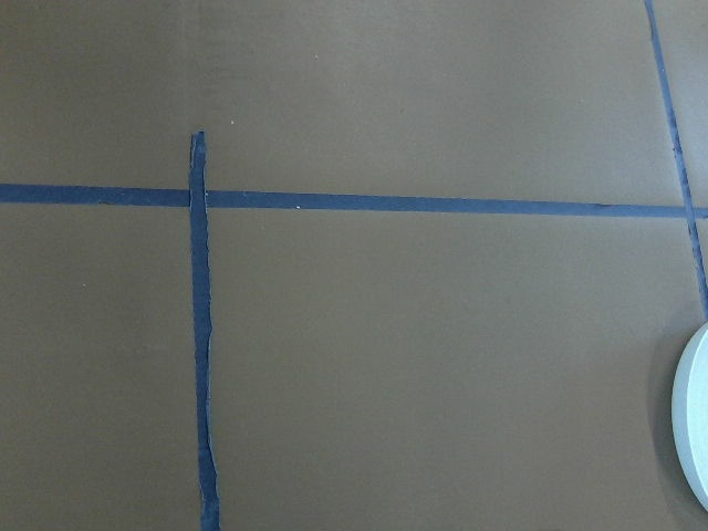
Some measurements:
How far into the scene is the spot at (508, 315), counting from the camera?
Approximately 35.0 centimetres.
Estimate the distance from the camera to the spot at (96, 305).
Approximately 26.0 centimetres.
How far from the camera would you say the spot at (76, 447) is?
Approximately 24.7 centimetres.
